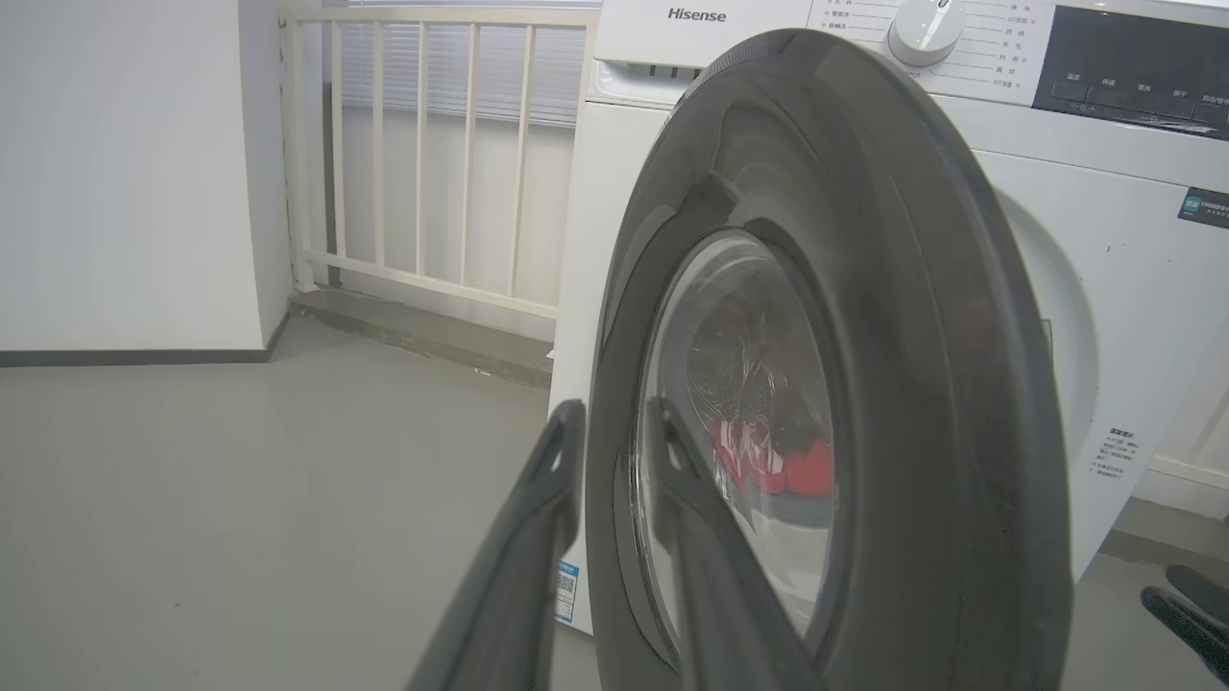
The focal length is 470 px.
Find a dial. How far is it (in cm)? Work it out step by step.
Position in the image: (927, 29)
Edge pixels: (888, 33), (961, 33)
Size in the image = 961 - 888 = 73 px
Physical size ≈ 5.6 cm
Depth = focal length · physical size / size in the image = 470 · 5.6 / 73 = 36.1 cm
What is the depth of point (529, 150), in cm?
137.3
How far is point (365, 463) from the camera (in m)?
1.07
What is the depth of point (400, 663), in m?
0.64
